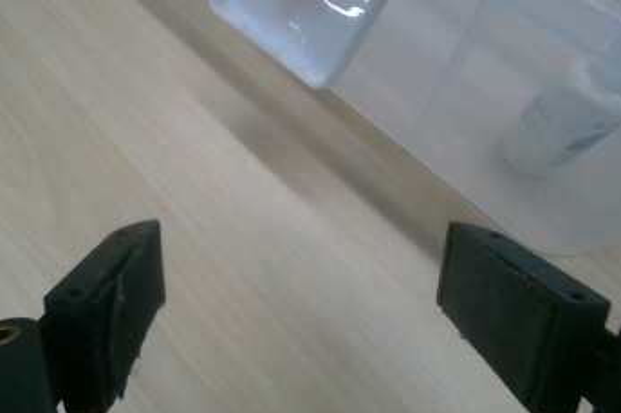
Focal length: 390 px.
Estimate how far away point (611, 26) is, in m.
0.23
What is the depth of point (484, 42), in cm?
22.3
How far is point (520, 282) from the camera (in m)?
0.07
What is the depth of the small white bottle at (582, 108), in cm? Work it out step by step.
Physical size ~ 3.0 cm
Edge pixels: (556, 75), (602, 135)
Apparent size = sqrt((602 - 556)**2 + (135 - 75)**2) = 76 px
Distance from the camera = focal length * physical size / apparent size = 390 * 3.0 / 76 = 15.4 cm
